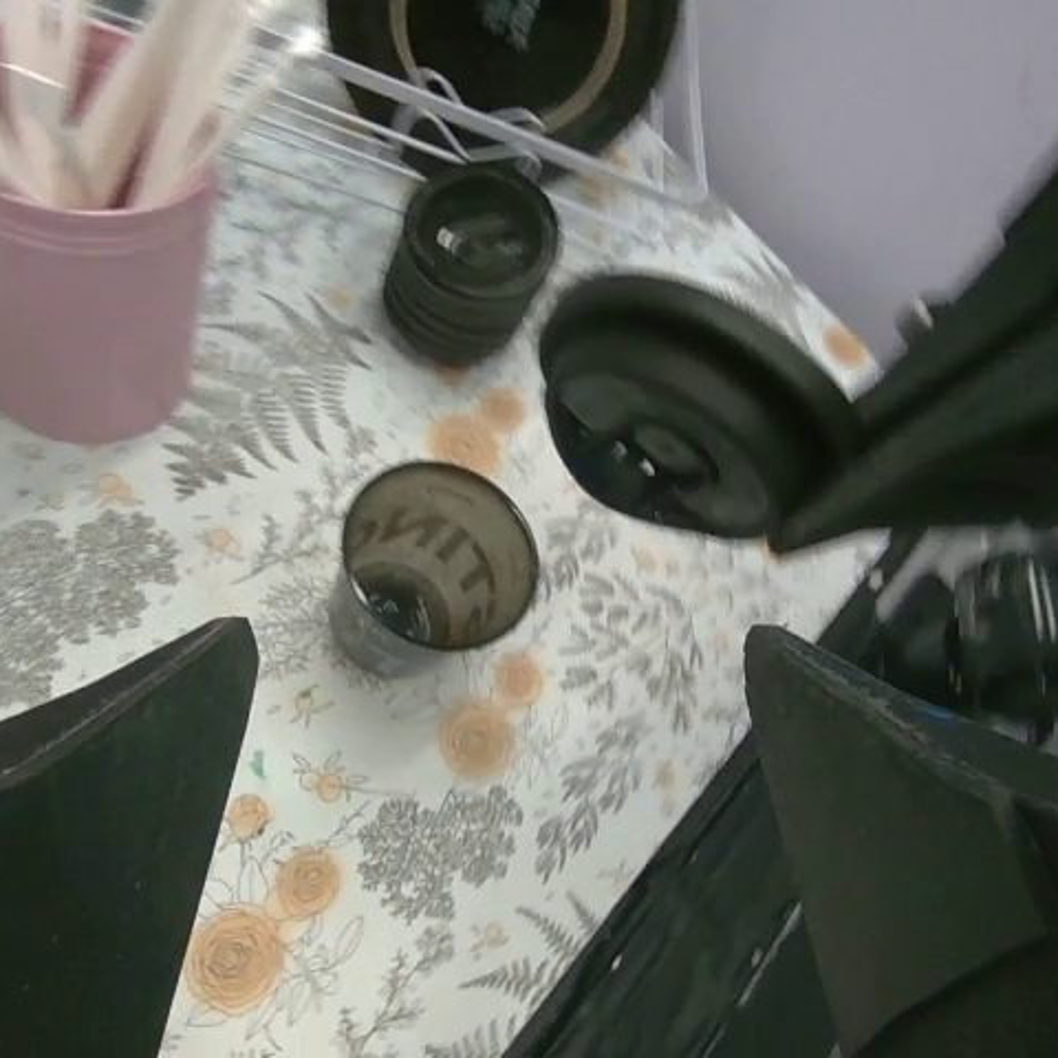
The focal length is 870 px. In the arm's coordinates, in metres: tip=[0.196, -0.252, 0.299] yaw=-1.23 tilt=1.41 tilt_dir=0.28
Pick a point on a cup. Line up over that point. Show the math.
Cup: pixel (437, 583)
Spot straight below the gripper: (265, 873)
Error right in the image ≈ 0.066 m
Error up in the image ≈ 0.146 m
Image right, in the arm's axes = (cos(yaw), sin(yaw)) = (cos(-1.23), sin(-1.23)) = (0.334, -0.942)
Image up, in the arm's axes = (-sin(yaw), cos(yaw)) = (0.942, 0.334)
Move = error right * image right + error up * image up = 0.066 * (0.334, -0.942) + 0.146 * (0.942, 0.334) = (0.160, -0.013) m
Target = tip + move = (0.196, -0.252) + (0.160, -0.013) = (0.356, -0.265) m
Distance to move = sqrt(0.160^2 + (-0.013)^2) = 0.161 m
Already lined up (within 0.02 m)? 0.161 >= 0.02, so no
